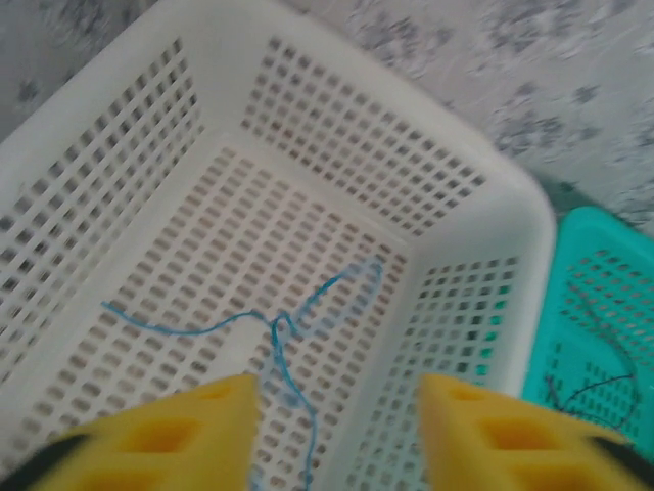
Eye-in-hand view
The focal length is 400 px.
Input: Suppose the teal basket @ 596,329 gets nudged to the left in the picture; would it end up more centred?
A. yes
B. no
Output: A.
Input: With x growing to the right, is centre_x minus the teal basket @ 596,329's x greater than zero?
A. no
B. yes
Output: A.
